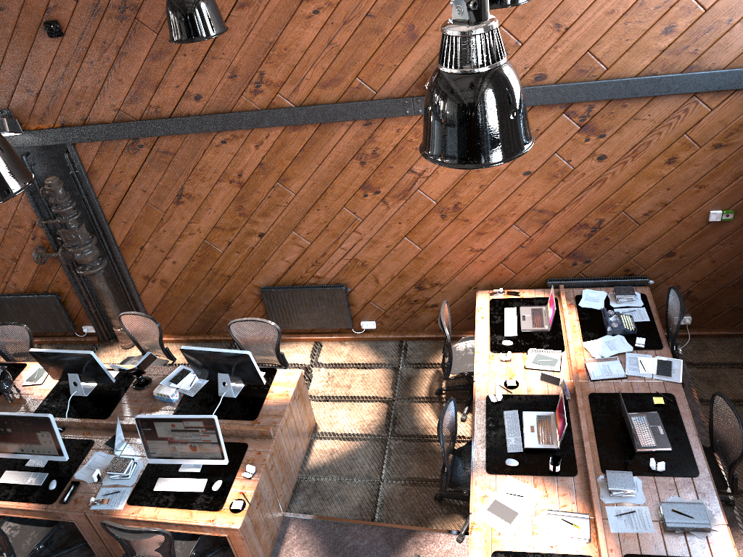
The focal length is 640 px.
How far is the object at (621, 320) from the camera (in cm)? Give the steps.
Opposite edges: (603, 321), (634, 321)
True size ≈ 29.4 cm
Apparent size = 634 − 603 = 31 px
Distance = focal length × true size / apparent size = 640 × 29.4 / 31 = 607.0 cm
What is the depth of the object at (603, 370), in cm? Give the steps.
Opposite edges: (587, 371), (623, 367)
True size ≈ 31.6 cm
Apparent size = √((623 − 587)² + (371 − 367)²) = 36 px
Distance = focal length × true size / apparent size = 640 × 31.6 / 36 = 561.8 cm
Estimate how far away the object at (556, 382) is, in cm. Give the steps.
Opposite edges: (541, 373), (570, 394)
True size ≈ 31.6 cm
Apparent size = √((570 − 541)² + (394 − 373)²) = 36 px
Distance = focal length × true size / apparent size = 640 × 31.6 / 36 = 561.8 cm
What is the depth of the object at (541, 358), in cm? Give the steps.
Opposite edges: (526, 359), (561, 362)
True size ≈ 31.6 cm
Apparent size = √((561 − 526)² + (362 − 359)²) = 35 px
Distance = focal length × true size / apparent size = 640 × 31.6 / 35 = 577.8 cm
